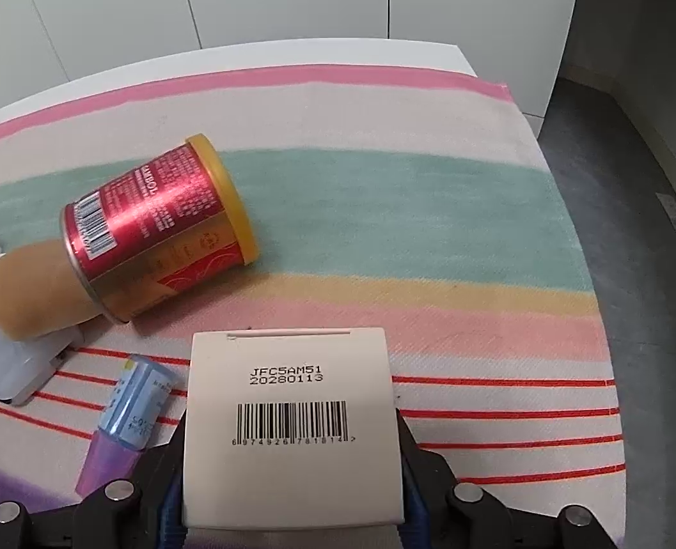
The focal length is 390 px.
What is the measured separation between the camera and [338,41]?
0.31 metres

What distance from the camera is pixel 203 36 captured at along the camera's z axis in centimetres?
83.1

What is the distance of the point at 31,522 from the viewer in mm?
52

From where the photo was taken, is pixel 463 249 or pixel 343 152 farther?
pixel 343 152

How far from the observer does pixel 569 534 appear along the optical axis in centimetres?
5.7

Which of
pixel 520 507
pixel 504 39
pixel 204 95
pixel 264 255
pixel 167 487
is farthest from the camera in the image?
pixel 504 39

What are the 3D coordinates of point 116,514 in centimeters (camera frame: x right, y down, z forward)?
(-4.3, 4.7, 5.8)

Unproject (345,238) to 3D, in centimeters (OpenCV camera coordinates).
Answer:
(0.3, -1.6, 17.6)

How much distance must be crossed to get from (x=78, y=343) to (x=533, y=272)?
206 mm

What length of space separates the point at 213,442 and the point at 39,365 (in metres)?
0.11

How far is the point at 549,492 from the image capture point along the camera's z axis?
4.40 inches

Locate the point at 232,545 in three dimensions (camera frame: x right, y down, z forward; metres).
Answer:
(-0.032, 0.088, 0.103)

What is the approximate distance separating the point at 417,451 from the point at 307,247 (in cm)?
10.5

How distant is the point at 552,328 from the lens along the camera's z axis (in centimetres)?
15.0

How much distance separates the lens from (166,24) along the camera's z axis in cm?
79.4

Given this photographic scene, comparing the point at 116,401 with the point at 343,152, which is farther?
the point at 343,152

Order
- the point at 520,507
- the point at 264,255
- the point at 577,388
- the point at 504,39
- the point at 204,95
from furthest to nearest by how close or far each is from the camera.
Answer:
the point at 504,39 > the point at 204,95 > the point at 264,255 > the point at 577,388 > the point at 520,507

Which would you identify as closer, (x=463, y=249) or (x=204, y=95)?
(x=463, y=249)

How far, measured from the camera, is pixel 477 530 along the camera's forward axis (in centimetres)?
6.2

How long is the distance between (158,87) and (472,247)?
0.892 feet

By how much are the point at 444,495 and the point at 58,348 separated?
15.4cm

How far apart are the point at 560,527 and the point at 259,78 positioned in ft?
1.01

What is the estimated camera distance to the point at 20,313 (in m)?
0.12
